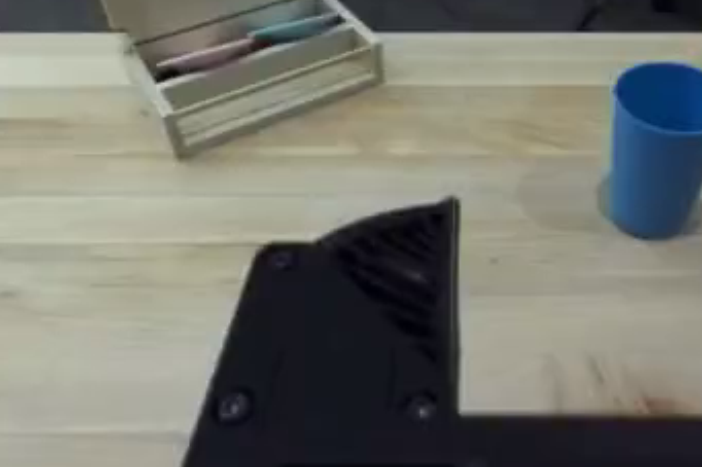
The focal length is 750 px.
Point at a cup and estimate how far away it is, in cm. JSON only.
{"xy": [665, 149], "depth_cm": 44.7}
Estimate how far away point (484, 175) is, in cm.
56.1
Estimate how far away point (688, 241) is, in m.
0.51
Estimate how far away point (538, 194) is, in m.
0.55
